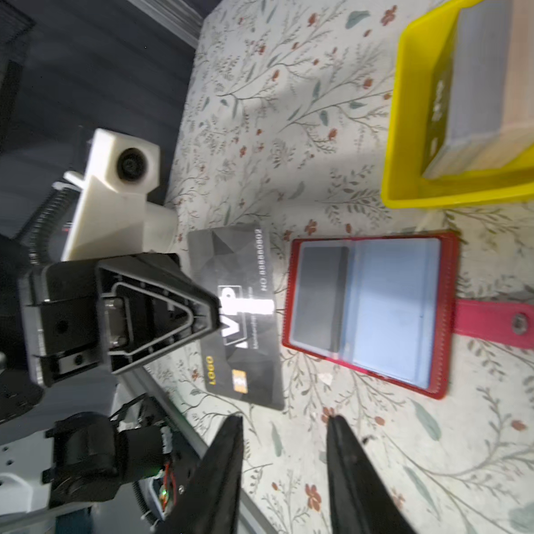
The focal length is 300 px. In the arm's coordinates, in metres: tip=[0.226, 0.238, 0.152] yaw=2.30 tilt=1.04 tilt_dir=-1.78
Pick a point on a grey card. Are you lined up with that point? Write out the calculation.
Grey card: pixel (322, 296)
Going straight down, the gripper lands at: (449, 399)
Error right in the picture ≈ -0.093 m
Error up in the picture ≈ 0.074 m
Picture right, in the arm's axes = (cos(yaw), sin(yaw)) = (cos(2.30), sin(2.30)) = (-0.666, 0.746)
Picture up, in the arm's axes = (-sin(yaw), cos(yaw)) = (-0.746, -0.666)
Move = error right × picture right + error up × picture up = -0.093 × (-0.666, 0.746) + 0.074 × (-0.746, -0.666) = (0.007, -0.119) m
Target = tip + move = (0.226, 0.238) + (0.007, -0.119) = (0.233, 0.119) m
Distance to move = √(0.007² + (-0.119)²) = 0.119 m
Lined up (within 0.02 m)? 0.119 ≥ 0.02, so no
